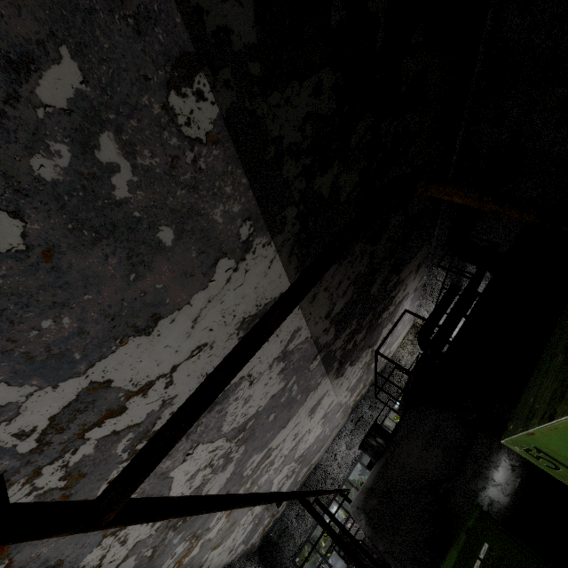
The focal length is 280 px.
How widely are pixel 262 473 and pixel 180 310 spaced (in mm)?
9640

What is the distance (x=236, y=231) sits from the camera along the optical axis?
4.52m

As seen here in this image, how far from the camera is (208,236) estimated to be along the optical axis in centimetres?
416

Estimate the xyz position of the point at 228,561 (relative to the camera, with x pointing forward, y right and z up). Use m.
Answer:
(13.17, -2.57, -12.86)

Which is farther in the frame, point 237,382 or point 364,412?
point 364,412

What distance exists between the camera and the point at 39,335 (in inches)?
122

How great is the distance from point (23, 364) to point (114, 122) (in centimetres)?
275

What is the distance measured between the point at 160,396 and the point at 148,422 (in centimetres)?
56

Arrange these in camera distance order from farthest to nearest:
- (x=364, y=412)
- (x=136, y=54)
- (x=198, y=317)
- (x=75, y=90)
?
(x=364, y=412)
(x=198, y=317)
(x=136, y=54)
(x=75, y=90)

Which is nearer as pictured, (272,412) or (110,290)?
(110,290)

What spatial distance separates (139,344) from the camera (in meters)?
4.12

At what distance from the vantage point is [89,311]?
338 cm

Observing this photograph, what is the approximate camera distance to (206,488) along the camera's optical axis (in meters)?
7.93

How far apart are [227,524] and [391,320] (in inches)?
473

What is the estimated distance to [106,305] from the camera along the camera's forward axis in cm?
351

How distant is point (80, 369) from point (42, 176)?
93.1 inches

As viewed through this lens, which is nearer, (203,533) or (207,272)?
(207,272)

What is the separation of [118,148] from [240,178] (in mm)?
1648

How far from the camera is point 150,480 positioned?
581 cm

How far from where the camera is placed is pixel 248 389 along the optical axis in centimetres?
718

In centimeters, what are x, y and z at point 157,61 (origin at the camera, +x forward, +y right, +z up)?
(279, -124, 218)

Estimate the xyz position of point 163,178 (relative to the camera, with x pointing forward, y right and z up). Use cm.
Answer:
(333, -141, 123)

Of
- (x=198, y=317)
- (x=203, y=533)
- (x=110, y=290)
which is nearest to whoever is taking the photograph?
(x=110, y=290)
